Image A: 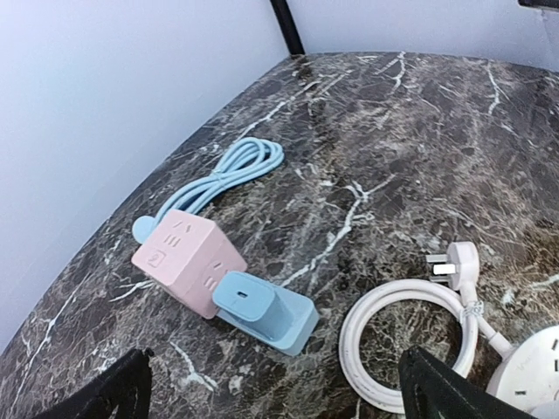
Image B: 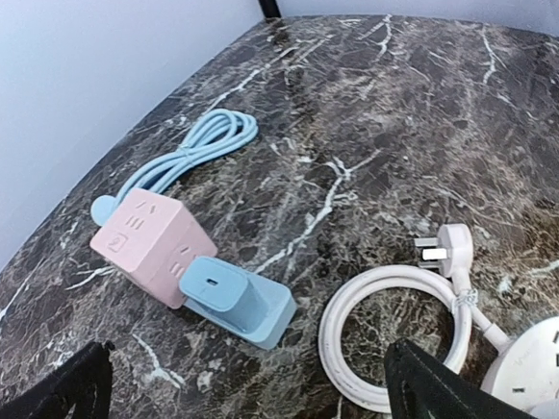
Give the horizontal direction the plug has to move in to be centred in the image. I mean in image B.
Right.
